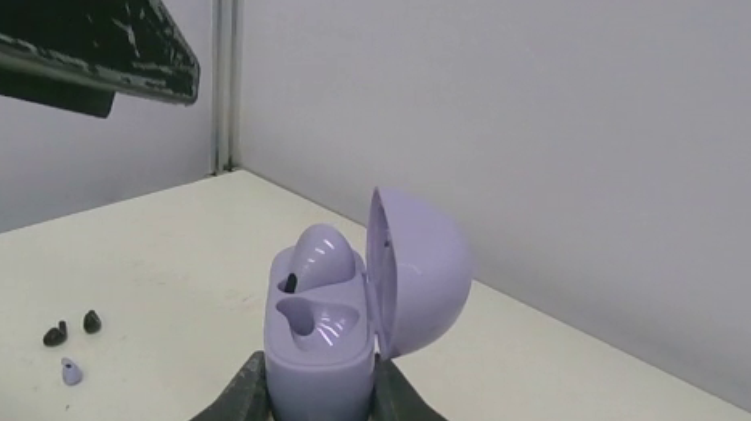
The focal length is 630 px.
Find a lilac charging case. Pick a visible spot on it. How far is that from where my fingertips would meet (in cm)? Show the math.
Where the fingertips would meet: pixel (322, 367), depth ≈ 14.9 cm
Lilac charging case: pixel (396, 304), depth ≈ 10.6 cm
Forward = object depth − fingertip depth = 10.6 − 14.9 = -4.3 cm
Right of the fingertips ≈ 1.3 cm
Down from the fingertips ≈ -1.6 cm
Straight-line distance = √(forward² + right² + down²) = √((-4.3)² + 1.3² + (-1.6)²) = 4.8 cm
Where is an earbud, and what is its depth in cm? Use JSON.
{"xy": [324, 257], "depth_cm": 12.9}
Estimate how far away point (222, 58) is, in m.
0.872
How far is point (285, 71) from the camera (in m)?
0.820
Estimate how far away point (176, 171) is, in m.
0.915
